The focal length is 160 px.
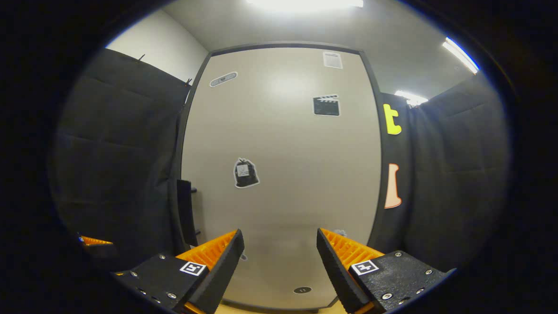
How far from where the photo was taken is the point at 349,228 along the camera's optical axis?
20.8 cm

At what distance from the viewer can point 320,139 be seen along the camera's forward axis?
0.227m

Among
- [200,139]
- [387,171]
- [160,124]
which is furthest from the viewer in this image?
[160,124]

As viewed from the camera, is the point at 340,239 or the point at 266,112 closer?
the point at 340,239

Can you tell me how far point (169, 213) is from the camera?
0.687 meters

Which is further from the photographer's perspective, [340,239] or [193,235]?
[193,235]

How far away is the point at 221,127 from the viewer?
0.247 m

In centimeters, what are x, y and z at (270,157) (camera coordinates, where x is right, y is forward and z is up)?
(-1.4, 23.4, 0.0)

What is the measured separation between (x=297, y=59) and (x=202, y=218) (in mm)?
399

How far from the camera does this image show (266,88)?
0.245m

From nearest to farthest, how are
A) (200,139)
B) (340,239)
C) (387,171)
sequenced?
1. (340,239)
2. (387,171)
3. (200,139)

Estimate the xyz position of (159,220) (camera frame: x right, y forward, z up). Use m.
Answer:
(-0.698, 0.600, -0.405)

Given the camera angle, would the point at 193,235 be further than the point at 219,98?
No

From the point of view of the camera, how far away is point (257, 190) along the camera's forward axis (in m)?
0.232

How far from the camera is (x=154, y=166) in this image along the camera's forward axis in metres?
0.691

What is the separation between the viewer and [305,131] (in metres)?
0.230

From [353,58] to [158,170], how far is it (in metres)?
1.067

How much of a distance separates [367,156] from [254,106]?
209 millimetres

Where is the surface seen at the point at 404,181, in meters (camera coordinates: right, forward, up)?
(0.713, 0.631, -0.150)

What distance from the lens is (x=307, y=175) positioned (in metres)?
0.225

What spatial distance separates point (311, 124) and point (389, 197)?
83.5 centimetres

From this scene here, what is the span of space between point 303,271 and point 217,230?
188 mm

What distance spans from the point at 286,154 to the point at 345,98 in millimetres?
150
